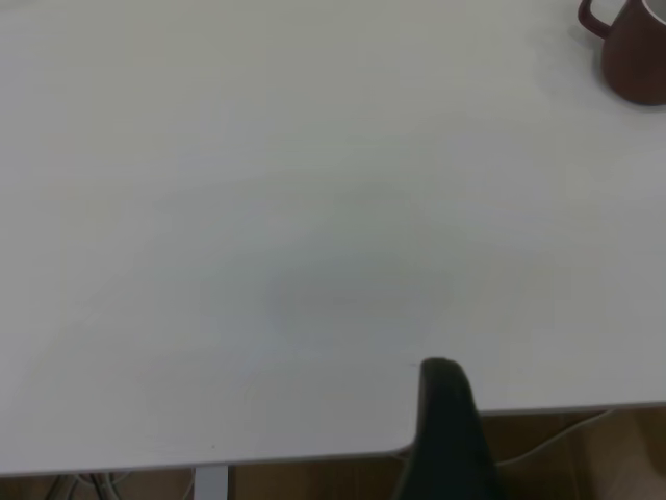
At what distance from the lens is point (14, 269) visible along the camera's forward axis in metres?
0.512

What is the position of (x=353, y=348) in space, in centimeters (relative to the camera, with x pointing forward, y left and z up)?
(48.4, -1.0, -6.9)

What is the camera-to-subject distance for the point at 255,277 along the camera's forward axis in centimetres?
50.8

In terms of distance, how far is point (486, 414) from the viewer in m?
0.466

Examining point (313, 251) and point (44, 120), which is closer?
point (313, 251)

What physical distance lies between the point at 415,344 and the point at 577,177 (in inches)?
8.08

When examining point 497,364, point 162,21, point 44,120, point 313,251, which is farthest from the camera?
point 162,21

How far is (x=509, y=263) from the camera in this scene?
0.513 m

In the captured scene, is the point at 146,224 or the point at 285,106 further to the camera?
the point at 285,106

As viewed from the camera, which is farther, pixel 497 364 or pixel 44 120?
pixel 44 120

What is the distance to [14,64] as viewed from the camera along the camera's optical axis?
1.962 ft

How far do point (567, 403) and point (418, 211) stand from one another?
187 millimetres

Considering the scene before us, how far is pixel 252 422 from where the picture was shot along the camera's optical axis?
0.462 meters

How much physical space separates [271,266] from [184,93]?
0.630 ft

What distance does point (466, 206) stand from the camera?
21.03 inches

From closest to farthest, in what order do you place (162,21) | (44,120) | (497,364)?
(497,364) < (44,120) < (162,21)

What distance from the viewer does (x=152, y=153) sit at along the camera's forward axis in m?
0.556

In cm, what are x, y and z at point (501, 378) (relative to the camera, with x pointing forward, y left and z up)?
(47.5, -11.9, -9.0)

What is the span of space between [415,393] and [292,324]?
0.387 metres

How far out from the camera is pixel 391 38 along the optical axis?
23.98 inches

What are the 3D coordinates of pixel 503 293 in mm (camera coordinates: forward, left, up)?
(502, -128, -28)

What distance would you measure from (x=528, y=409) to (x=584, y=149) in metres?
0.236

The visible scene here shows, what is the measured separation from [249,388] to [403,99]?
11.46 inches
